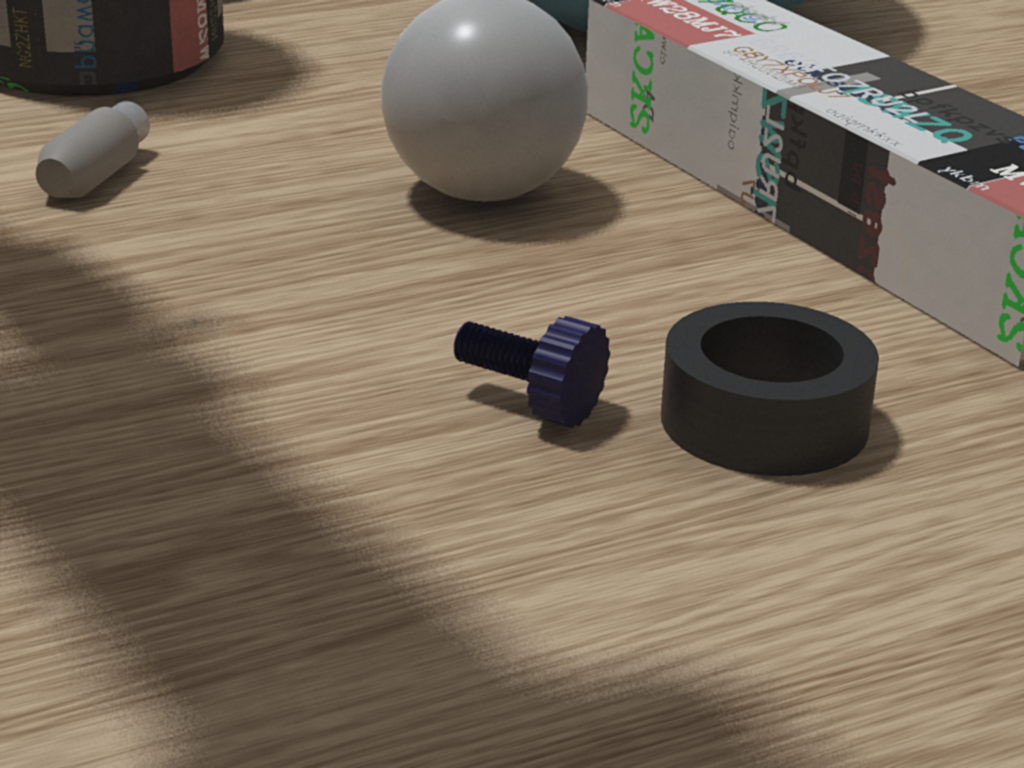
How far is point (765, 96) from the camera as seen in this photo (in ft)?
1.70

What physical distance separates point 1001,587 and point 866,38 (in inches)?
13.58

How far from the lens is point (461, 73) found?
1.641 feet

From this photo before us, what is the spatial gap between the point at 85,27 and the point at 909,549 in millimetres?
329

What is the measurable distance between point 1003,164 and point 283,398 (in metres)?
0.19

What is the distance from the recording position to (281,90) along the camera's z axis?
0.61 metres

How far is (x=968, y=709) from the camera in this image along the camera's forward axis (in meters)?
0.34

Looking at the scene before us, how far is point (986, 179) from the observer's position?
1.511 ft

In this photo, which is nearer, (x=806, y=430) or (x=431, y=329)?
(x=806, y=430)

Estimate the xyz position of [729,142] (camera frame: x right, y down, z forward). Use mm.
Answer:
(62, -69, 537)

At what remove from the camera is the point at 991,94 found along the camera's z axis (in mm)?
627

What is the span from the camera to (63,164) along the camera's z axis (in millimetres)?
519

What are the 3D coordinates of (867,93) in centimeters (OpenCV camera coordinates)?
(9.7, -7.9, 51.3)

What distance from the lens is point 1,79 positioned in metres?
0.60

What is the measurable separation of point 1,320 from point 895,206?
22.7cm

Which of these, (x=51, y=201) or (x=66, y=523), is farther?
(x=51, y=201)

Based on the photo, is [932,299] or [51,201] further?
[51,201]
